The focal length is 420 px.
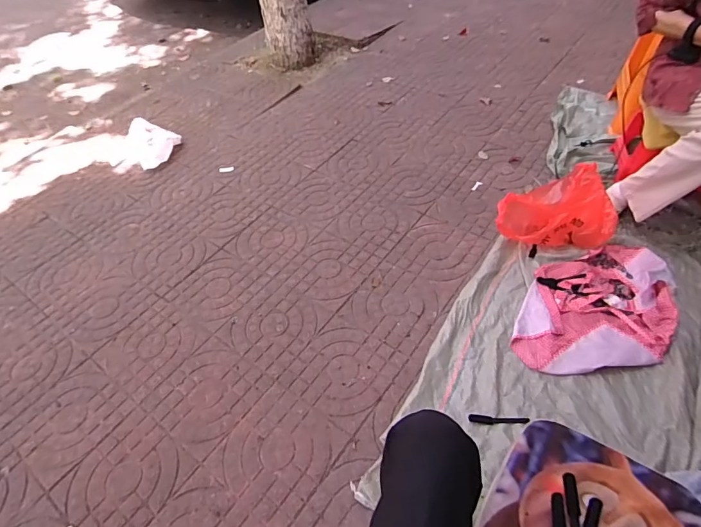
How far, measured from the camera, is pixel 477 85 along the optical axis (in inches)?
79.97

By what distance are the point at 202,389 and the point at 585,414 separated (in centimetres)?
95.5

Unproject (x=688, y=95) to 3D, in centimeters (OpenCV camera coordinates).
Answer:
(89.5, -44.5, 110.7)

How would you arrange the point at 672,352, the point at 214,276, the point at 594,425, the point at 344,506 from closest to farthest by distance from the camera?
the point at 344,506 < the point at 594,425 < the point at 672,352 < the point at 214,276

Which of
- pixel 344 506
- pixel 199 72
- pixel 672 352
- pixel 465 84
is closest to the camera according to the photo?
pixel 344 506

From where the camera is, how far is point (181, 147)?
188.4cm

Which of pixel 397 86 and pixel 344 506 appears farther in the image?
pixel 397 86

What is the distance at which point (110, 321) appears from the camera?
1282 mm

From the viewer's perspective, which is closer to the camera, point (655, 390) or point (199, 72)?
point (655, 390)

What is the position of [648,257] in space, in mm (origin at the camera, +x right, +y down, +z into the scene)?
(890, -18, 1251)

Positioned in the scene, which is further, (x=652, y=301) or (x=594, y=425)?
(x=652, y=301)

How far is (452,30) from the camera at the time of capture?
244.3 centimetres

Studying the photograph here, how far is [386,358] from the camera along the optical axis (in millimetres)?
1111

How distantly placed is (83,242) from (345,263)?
39.04 inches

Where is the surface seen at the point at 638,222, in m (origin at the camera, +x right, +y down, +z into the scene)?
(0.912, -0.131, 1.323)

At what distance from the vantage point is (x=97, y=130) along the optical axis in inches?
81.57

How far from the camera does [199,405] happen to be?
42.01 inches

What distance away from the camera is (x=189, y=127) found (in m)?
1.996

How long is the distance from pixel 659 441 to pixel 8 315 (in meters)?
1.842

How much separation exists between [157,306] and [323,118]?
1.110 m

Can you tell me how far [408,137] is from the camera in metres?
1.794

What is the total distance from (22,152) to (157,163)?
88.5cm

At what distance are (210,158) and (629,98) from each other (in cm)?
161.0
